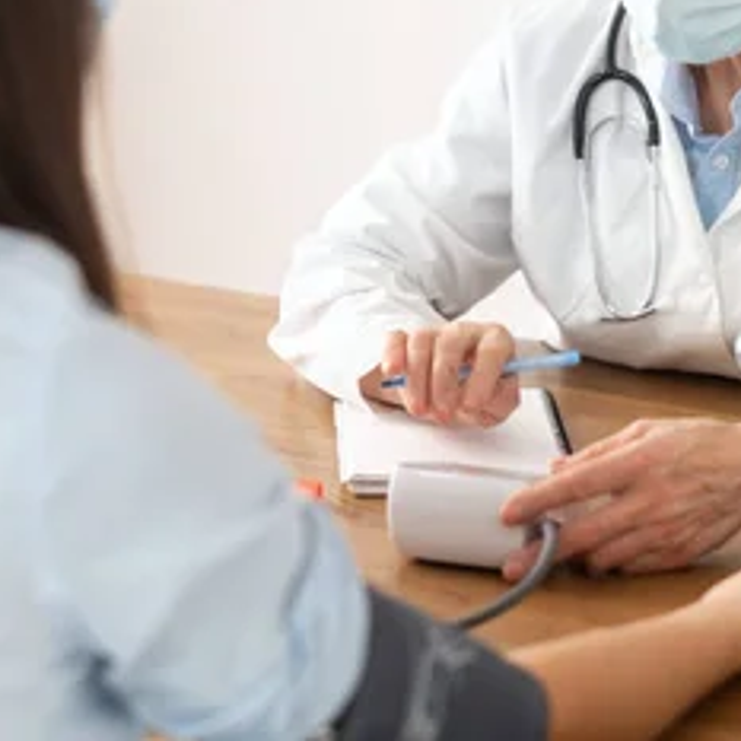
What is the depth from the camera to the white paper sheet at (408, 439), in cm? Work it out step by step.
Edge pixels: (336, 451), (567, 435)
Real span across the view ≈ 16.4 cm
Span in pixels = √((567 − 336)² + (451 − 435)²) = 232 px
Focal length ≈ 2410 px
Distance = focal length × real span ÷ span in pixels = 2410 × 16.4 ÷ 232 = 170.4 cm
